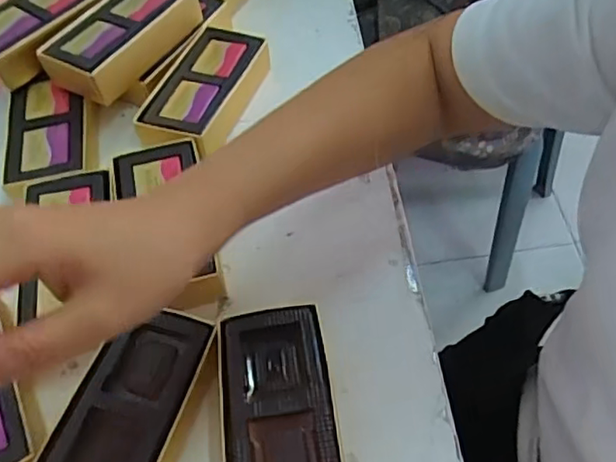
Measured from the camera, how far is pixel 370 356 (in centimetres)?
36.4

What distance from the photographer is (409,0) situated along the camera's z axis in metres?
0.79

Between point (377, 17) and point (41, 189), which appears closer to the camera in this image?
point (41, 189)

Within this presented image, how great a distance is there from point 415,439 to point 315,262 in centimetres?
12.7

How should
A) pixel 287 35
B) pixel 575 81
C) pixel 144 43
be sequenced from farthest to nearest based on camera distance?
pixel 287 35, pixel 144 43, pixel 575 81

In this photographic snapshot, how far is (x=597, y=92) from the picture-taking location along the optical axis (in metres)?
0.30

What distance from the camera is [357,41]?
52.6cm

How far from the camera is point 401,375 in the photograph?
0.35 meters

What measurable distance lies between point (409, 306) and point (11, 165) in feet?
0.94

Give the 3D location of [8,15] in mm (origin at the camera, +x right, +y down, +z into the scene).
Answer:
(-226, -164, 470)

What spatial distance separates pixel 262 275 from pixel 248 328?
0.189 ft

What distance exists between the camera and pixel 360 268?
397 millimetres

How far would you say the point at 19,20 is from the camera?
466 millimetres

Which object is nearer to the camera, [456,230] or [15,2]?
[15,2]

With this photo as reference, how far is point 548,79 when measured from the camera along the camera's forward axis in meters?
0.31

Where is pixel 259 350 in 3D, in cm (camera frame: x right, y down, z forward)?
(-2.6, 6.5, 33.6)

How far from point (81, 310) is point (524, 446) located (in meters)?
0.35

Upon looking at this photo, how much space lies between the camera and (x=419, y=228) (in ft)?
4.03

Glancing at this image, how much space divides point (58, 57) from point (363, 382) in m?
0.31

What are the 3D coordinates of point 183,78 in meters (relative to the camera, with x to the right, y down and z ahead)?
(-0.093, -0.115, 0.458)

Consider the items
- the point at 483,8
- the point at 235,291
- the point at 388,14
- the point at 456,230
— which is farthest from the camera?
the point at 456,230

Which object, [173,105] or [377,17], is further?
[377,17]
